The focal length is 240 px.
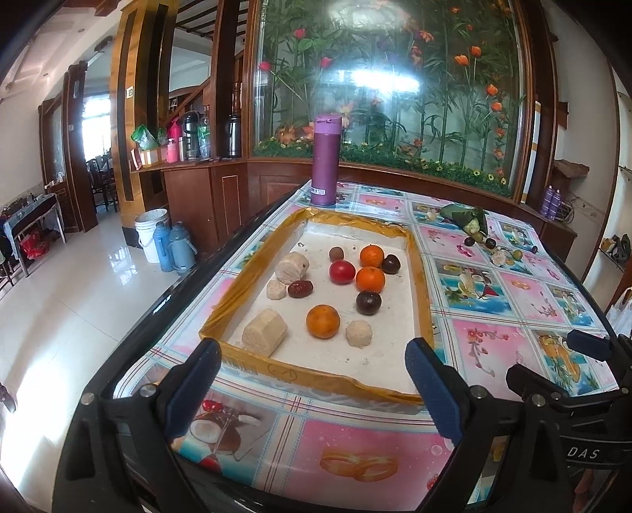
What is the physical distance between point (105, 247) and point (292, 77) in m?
2.411

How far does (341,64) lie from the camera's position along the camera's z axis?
1.019 metres

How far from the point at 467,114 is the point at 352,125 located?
74.4 cm

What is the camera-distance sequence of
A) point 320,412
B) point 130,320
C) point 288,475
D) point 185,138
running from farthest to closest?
point 185,138, point 130,320, point 320,412, point 288,475

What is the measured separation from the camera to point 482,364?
0.647 ft

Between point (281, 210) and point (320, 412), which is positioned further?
point (281, 210)

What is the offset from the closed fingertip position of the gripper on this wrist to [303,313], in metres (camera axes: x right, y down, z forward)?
(-0.009, 0.009, 0.127)

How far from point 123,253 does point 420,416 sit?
251.7 cm

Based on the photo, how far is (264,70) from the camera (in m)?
1.101

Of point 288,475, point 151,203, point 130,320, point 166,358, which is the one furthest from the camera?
point 151,203

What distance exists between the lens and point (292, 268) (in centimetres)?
28.0

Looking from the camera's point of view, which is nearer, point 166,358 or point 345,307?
point 166,358

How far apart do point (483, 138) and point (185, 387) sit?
1.743 m

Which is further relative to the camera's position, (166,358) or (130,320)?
(130,320)

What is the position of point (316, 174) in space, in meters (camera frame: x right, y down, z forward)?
(0.010, -0.230, 0.538)

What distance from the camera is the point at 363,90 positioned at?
1098 millimetres

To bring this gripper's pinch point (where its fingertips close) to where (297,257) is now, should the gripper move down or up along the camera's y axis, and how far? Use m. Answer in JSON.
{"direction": "up", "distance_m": 0.051}

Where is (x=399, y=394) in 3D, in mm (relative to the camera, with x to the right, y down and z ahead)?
(60, 84, 144)

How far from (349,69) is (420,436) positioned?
157.8cm

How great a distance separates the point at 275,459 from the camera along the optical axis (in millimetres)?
127

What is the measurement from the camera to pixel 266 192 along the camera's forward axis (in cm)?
148.6

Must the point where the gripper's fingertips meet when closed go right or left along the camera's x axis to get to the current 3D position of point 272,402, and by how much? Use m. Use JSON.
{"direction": "left", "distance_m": 0.030}

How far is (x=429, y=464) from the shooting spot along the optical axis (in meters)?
0.119

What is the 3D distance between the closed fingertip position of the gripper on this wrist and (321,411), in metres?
0.079

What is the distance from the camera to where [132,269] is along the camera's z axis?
5.267 ft

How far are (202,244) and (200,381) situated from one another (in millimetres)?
1709

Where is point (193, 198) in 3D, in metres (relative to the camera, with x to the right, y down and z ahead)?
(-0.791, -0.492, 1.428)
